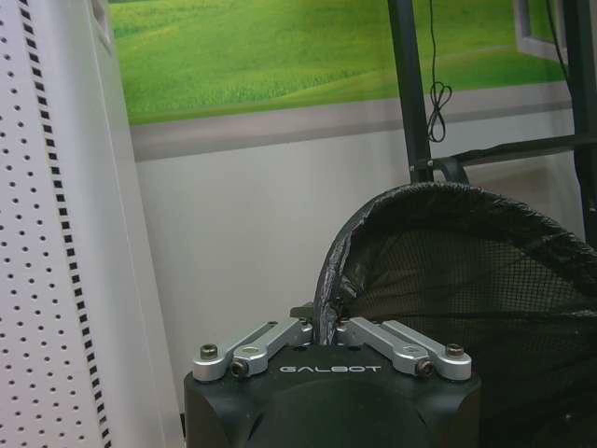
Q: Of the spot at (x=537, y=199) and the spot at (x=397, y=245), which lies nearer to the camera?
A: the spot at (x=397, y=245)
Q: Compute the depth of the spot at (x=273, y=236) in camera coordinates.
A: approximately 92.5 centimeters
Q: Distance from the spot at (x=92, y=323) to the spot at (x=537, y=199)?
A: approximately 116.7 centimeters
